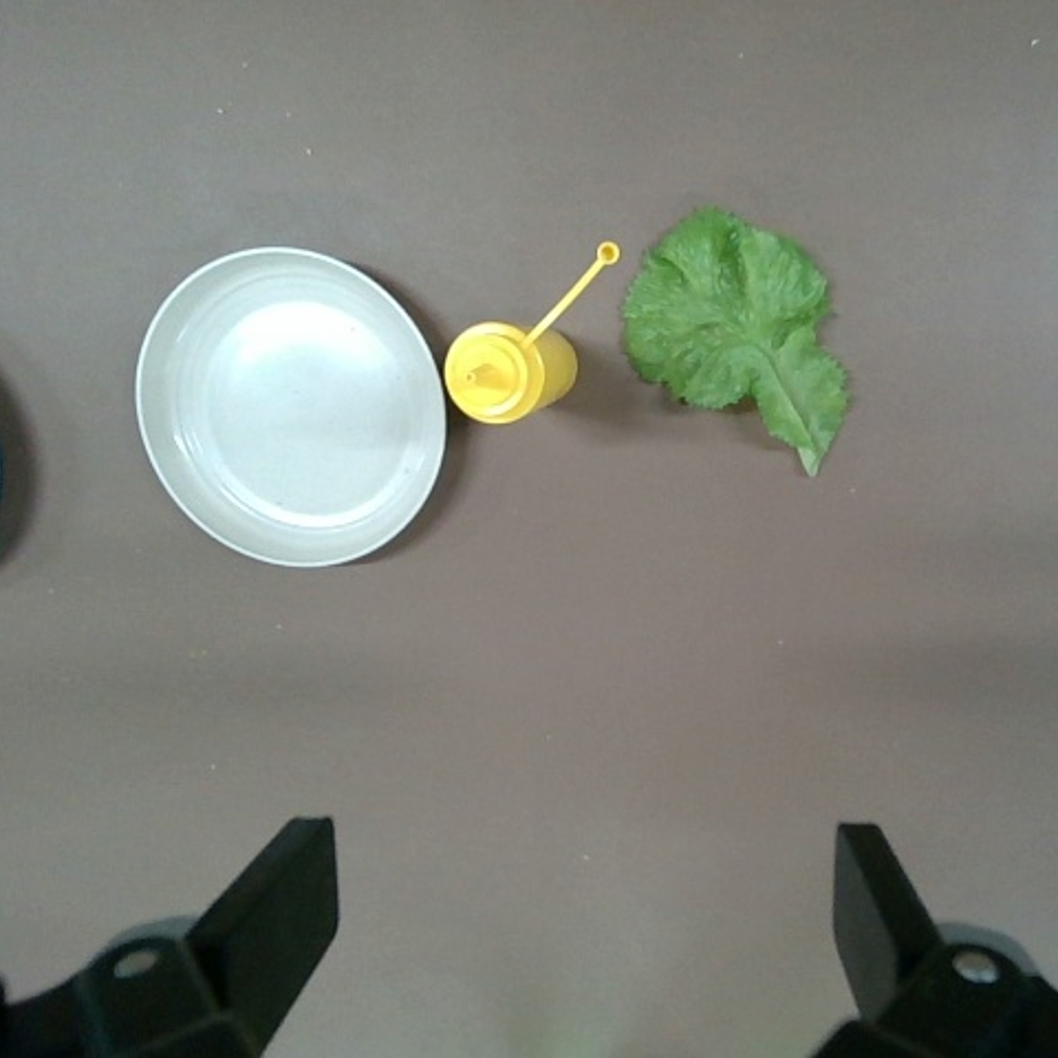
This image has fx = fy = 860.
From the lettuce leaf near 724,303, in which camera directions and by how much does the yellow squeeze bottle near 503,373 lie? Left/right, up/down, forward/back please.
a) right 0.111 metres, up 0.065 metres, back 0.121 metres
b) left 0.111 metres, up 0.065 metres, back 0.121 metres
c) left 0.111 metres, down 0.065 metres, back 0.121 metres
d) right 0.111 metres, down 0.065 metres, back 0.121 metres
c
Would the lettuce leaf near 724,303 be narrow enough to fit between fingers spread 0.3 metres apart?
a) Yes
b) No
a
